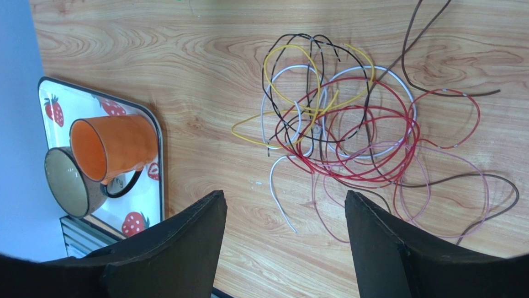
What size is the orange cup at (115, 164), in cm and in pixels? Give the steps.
True size: about 12.3 cm
Opposite edges: (112, 116), (117, 197)
Size in pixels = sqrt((117 - 112)^2 + (197 - 116)^2) = 81 px
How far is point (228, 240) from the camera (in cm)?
44.2
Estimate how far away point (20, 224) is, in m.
0.663
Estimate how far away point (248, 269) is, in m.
0.438
